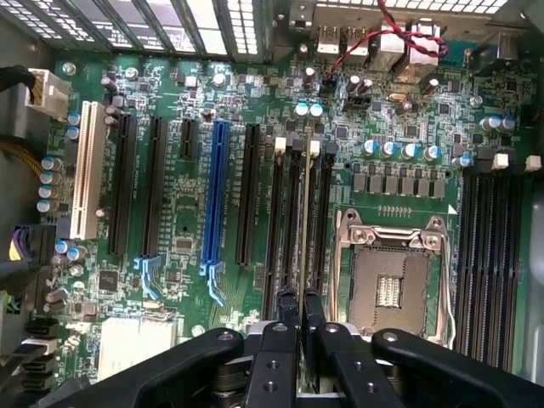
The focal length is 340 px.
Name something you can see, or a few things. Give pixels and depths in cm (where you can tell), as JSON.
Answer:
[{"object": "ram", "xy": [304, 212]}, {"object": "open CPU socket", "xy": [392, 280], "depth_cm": 21.4}]

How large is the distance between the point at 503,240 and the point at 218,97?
207 mm

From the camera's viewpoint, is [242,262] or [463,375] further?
[242,262]

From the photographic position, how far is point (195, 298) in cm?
21.6

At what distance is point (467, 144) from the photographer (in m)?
0.218

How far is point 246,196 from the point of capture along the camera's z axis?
0.213 metres

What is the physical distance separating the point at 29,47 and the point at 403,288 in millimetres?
280

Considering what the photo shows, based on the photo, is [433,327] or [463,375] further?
[433,327]

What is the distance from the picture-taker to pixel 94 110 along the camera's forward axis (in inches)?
8.02

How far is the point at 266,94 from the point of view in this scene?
220mm

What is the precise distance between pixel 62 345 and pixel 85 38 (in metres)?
0.195

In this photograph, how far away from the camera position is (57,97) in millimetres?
204

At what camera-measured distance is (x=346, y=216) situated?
8.50 inches

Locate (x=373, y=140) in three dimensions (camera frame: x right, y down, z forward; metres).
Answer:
(0.066, -0.043, 0.215)

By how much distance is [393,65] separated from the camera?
0.212 metres

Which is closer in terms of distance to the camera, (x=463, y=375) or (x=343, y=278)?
(x=463, y=375)

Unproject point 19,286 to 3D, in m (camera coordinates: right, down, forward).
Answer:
(-0.124, 0.039, 0.163)

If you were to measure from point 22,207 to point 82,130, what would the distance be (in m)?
0.062
